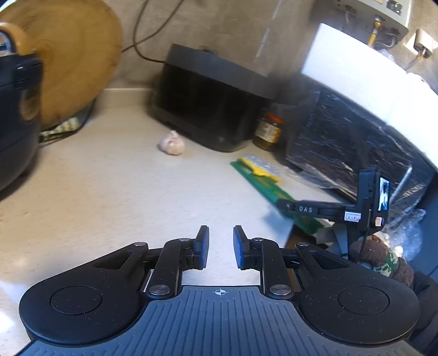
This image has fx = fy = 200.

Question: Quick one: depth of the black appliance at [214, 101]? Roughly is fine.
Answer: It's 45 centimeters away.

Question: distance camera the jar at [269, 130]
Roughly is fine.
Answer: Approximately 63 centimeters.

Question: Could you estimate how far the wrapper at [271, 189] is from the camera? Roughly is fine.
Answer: Roughly 41 centimeters from the viewpoint.

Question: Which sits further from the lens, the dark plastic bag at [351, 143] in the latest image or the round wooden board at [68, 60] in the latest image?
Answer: It's the dark plastic bag.

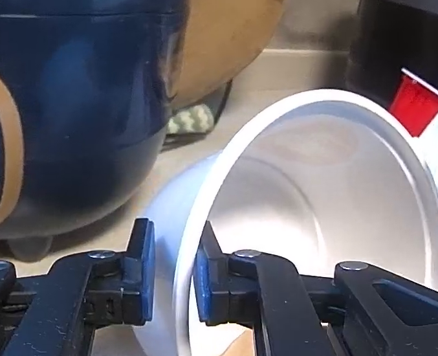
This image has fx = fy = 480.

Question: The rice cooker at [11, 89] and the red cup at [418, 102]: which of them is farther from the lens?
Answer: The red cup, by depth.

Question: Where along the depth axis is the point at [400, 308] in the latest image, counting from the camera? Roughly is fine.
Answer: The depth is 9 centimeters.

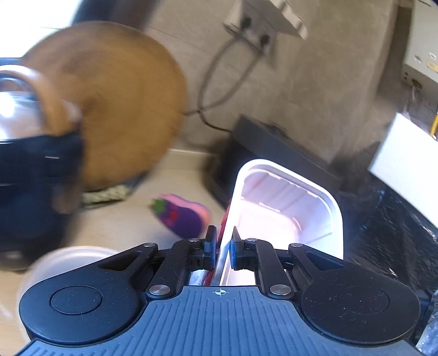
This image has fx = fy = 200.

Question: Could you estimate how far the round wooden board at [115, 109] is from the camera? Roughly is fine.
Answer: Roughly 32 centimeters from the viewpoint.

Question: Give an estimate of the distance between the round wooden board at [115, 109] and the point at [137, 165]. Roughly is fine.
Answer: Just about 12 centimeters.

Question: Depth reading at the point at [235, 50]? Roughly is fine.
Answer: About 51 centimeters.

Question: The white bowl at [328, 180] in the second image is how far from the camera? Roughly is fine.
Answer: Roughly 20 centimeters from the viewpoint.

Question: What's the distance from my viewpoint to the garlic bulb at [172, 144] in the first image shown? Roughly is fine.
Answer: The depth is 41 centimeters.

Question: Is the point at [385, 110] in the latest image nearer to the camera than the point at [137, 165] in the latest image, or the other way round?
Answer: Closer: the point at [137, 165] in the latest image

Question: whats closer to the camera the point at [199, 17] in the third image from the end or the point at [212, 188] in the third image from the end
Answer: the point at [212, 188] in the third image from the end

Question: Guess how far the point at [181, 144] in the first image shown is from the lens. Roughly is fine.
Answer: It's about 42 centimeters away.

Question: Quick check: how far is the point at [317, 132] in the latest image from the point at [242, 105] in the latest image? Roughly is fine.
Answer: That's roughly 28 centimeters.

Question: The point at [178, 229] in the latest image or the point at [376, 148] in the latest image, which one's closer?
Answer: The nearer one is the point at [178, 229] in the latest image.

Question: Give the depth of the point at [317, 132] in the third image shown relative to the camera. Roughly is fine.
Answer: About 65 centimeters.

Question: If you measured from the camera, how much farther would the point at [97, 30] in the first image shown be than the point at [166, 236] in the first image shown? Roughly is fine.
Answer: by 4 centimeters

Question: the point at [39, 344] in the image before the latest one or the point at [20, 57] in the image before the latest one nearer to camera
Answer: It's the point at [39, 344] in the image before the latest one.

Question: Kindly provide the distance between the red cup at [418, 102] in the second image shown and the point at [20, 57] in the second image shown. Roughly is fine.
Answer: They're about 34 centimeters apart.

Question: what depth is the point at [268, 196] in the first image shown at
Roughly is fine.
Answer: Maybe 40 centimeters.

